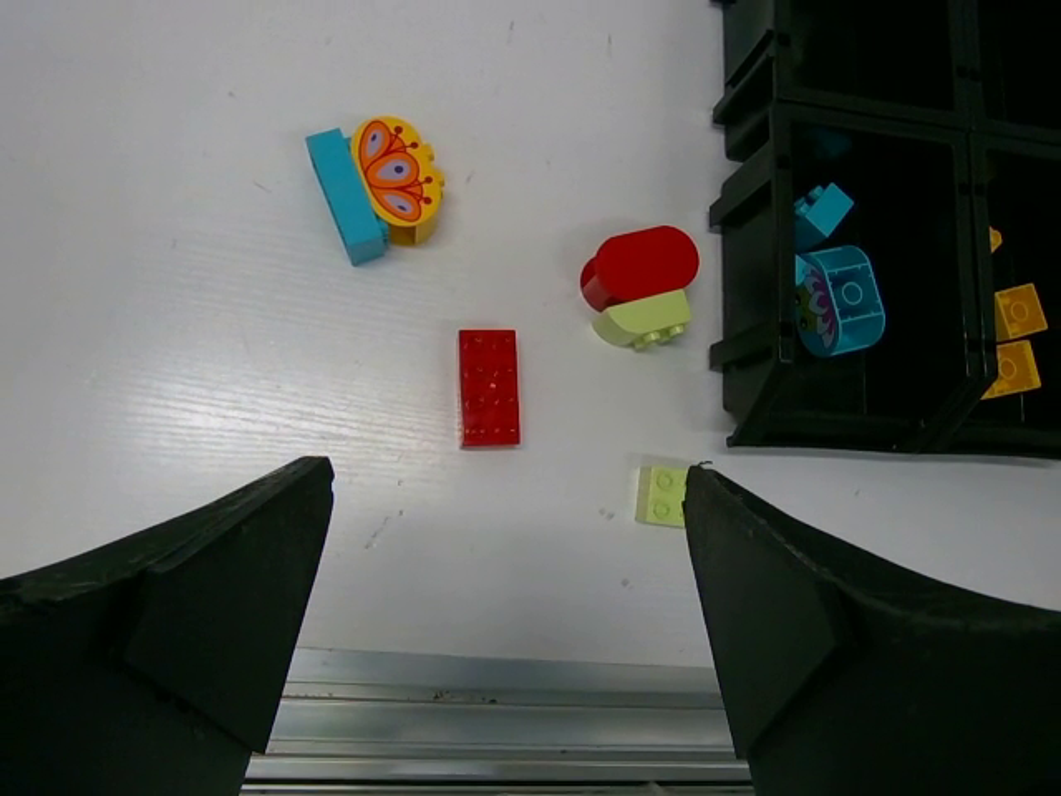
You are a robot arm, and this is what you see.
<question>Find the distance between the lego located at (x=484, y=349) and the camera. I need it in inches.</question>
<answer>13.9</answer>
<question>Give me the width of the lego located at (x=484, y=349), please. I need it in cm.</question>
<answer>3.0</answer>
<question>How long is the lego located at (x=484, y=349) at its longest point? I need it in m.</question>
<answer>0.062</answer>
